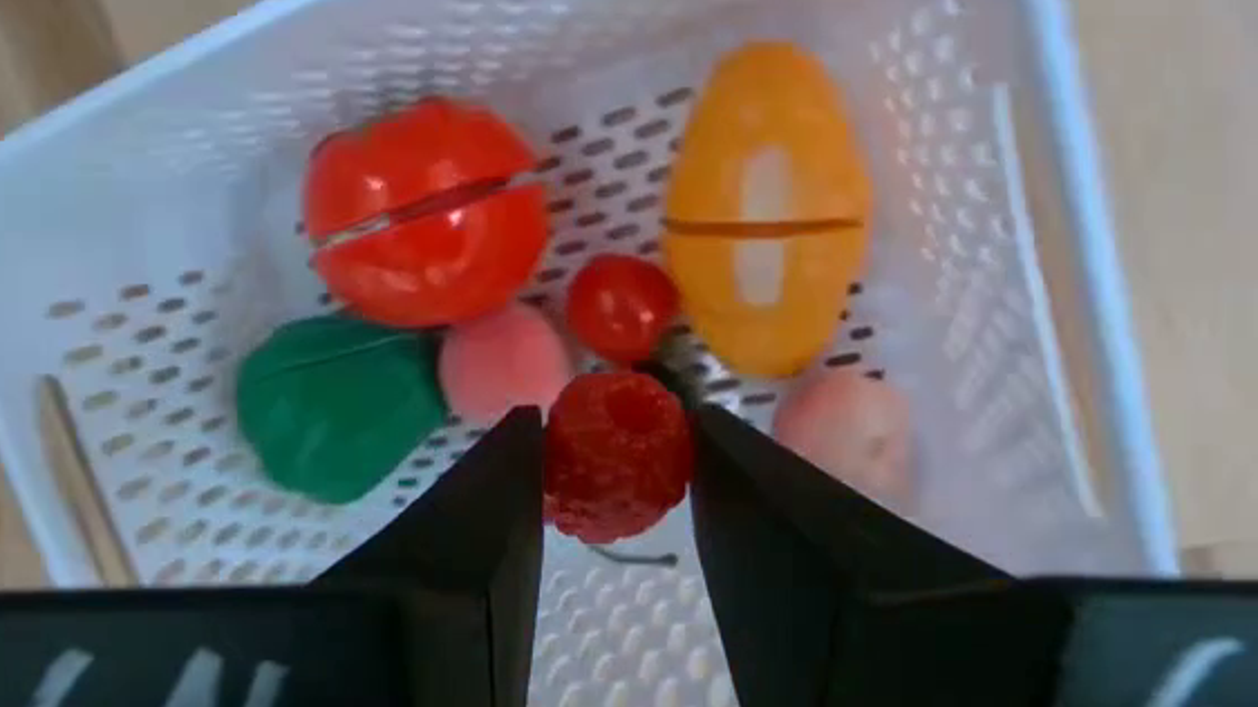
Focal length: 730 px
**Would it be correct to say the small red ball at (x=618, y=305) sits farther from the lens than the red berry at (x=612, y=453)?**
yes

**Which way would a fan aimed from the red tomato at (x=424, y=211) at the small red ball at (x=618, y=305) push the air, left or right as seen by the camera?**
right

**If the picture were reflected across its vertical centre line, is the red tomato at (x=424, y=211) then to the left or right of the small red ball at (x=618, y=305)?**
right

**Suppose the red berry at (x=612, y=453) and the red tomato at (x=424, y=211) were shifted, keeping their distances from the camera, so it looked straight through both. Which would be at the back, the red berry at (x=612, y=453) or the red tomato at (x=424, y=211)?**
the red tomato

